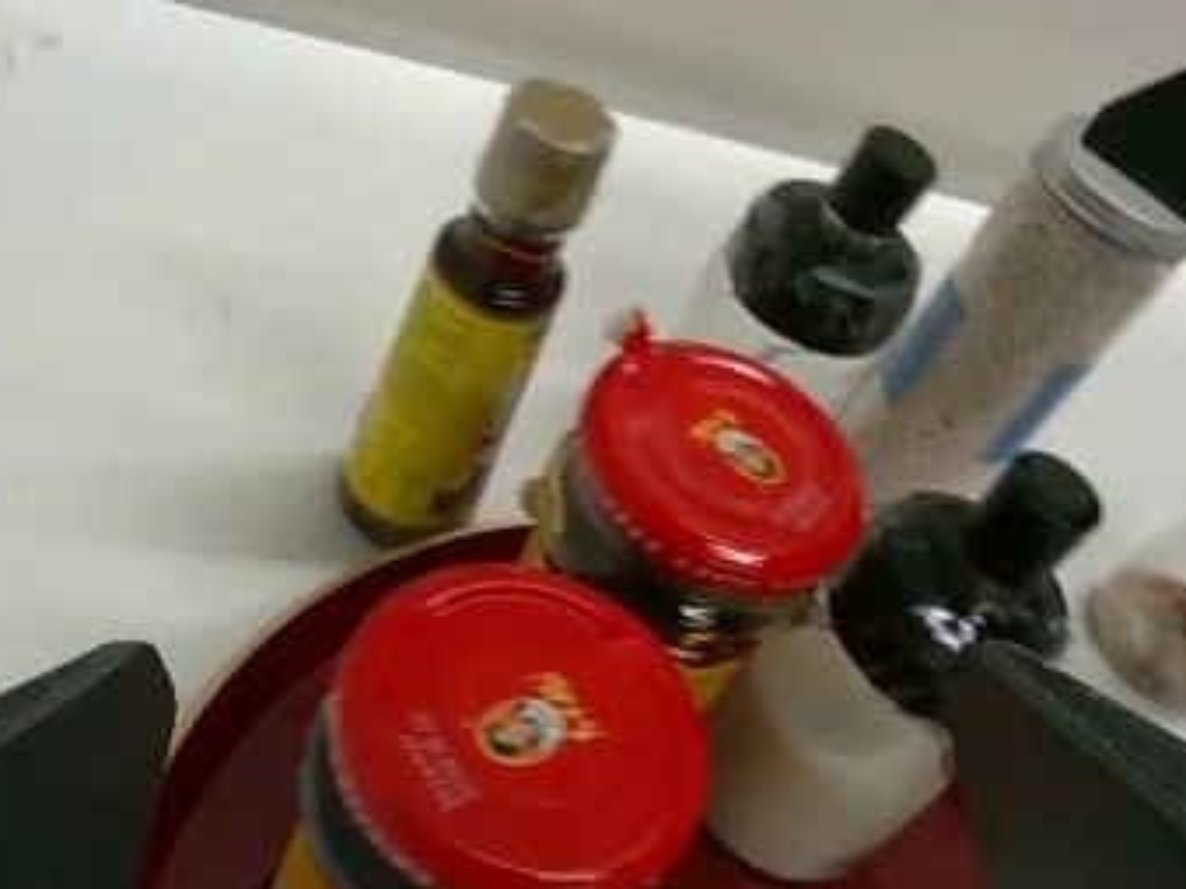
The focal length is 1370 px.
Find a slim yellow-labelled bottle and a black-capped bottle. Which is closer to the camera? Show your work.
Slim yellow-labelled bottle: at (477, 313), depth ≈ 34.8 cm
Black-capped bottle: at (806, 292), depth ≈ 40.0 cm
Comparison: 34.8 < 40.0
Answer: slim yellow-labelled bottle
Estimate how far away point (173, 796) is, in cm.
33.0
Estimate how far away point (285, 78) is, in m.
0.544
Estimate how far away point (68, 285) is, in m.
0.436
